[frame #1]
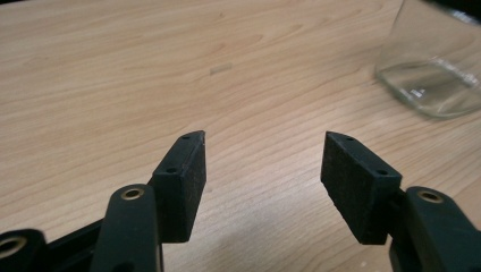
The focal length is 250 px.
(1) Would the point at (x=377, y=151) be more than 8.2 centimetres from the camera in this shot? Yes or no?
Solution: yes
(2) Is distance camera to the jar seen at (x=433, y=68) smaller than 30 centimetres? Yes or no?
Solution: yes
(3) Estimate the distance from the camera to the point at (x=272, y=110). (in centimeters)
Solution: approx. 18.7 centimetres
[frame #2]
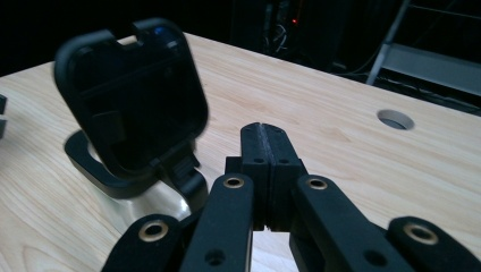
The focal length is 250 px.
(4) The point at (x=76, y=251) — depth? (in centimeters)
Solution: approx. 19.2 centimetres
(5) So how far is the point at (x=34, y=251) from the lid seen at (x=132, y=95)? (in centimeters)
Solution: approx. 17.0 centimetres
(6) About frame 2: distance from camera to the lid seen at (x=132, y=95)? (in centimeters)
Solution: approx. 12.1 centimetres
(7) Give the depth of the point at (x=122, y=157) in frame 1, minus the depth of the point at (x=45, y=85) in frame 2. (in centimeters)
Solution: -21.7 centimetres
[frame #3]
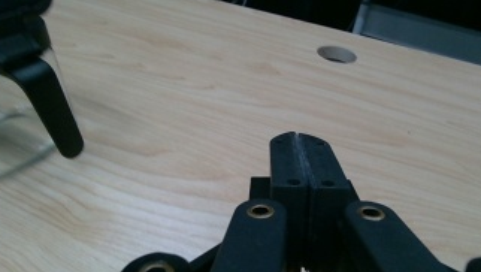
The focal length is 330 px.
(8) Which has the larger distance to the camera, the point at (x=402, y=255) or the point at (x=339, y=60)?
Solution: the point at (x=339, y=60)
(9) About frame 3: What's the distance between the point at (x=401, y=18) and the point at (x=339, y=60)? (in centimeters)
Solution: approx. 133.0 centimetres
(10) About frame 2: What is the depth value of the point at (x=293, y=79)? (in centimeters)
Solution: approx. 42.9 centimetres
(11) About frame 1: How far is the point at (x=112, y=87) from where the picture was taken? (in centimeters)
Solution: approx. 21.0 centimetres
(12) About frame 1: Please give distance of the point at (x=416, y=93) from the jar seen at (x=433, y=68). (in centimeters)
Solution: approx. 4.5 centimetres
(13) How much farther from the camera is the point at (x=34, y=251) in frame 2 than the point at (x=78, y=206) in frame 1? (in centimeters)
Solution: 5.1 centimetres
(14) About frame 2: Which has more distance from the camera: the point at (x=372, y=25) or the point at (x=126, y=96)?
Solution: the point at (x=372, y=25)
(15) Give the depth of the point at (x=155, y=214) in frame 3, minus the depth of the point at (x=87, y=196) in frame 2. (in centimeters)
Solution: -3.1 centimetres
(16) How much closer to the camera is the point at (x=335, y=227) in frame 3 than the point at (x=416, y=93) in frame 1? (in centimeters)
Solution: 11.3 centimetres
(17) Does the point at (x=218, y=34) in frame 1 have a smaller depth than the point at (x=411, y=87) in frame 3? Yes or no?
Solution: yes
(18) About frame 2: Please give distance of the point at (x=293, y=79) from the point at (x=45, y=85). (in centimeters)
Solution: approx. 39.7 centimetres
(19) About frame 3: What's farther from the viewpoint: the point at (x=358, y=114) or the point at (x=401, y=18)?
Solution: the point at (x=401, y=18)
